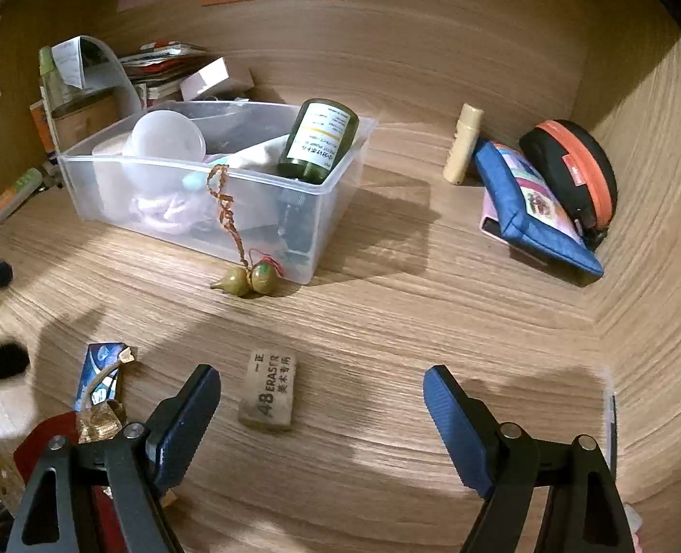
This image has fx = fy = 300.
**what is distance between the blue fabric pouch @ (532, 208) and the small tan eraser @ (270, 388)
Answer in cm. Digits only.**
22.7

**Estimate the camera's range to the blue fabric pouch @ (532, 208). Answer in cm. Digits only.**
19.9

**What's the as-the-crow-flies distance from the point at (390, 232) to the cream tube @ (462, 143)? Answer in cm. Digits only.**
15.7

